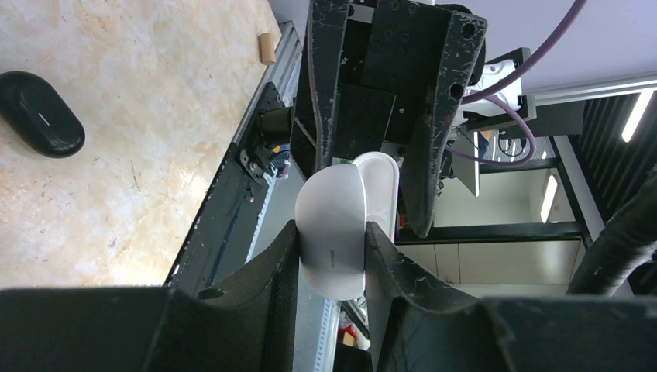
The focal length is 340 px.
Estimate, in the real 3D scene, the distance from pixel [329, 241] to the lid seen at [381, 186].
Answer:
Approximately 3.9 cm.
Checking: how far is the lid seen at [381, 186] from my camera right now?
Answer:
Approximately 15.1 cm.
Is the camera closer to pixel [139, 234] than to pixel [529, 201]? (yes/no)
Answer:
Yes.
i need the depth for pixel [394, 307]
Answer:
Roughly 6.3 cm.
I'd like the distance from the camera to pixel [160, 18].
Answer:
Approximately 38.7 cm.
If I'm looking through this camera, how far away is pixel [191, 249]?
Answer:
Its depth is about 40.6 cm.
